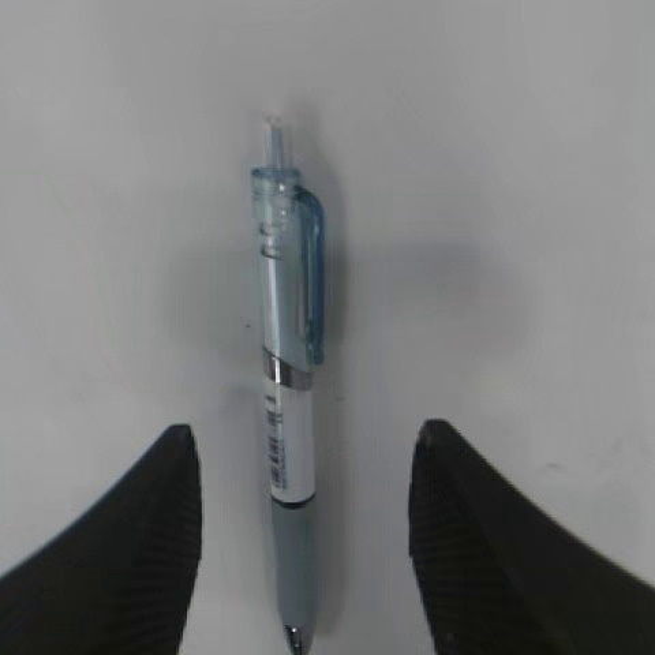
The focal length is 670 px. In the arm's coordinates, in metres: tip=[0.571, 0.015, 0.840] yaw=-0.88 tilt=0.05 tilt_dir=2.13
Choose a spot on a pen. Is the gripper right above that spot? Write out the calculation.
Pen: pixel (288, 214)
Going straight down, the gripper lands at: (306, 341)
Offset right in the image ≈ -0.004 m
Offset up in the image ≈ 0.031 m
Image right, in the arm's axes = (cos(yaw), sin(yaw)) = (cos(-0.88), sin(-0.88)) = (0.637, -0.771)
Image up, in the arm's axes = (-sin(yaw), cos(yaw)) = (0.771, 0.637)
Move = offset right × image right + offset up × image up = -0.004 × (0.637, -0.771) + 0.031 × (0.771, 0.637) = (0.021, 0.023) m
New position = tip + move = (0.571, 0.015) + (0.021, 0.023) = (0.592, 0.038) m
Distance to move = √(0.021² + 0.023²) = 0.031 m
Lined up (within 0.02 m)? 0.031 ≥ 0.02, so no
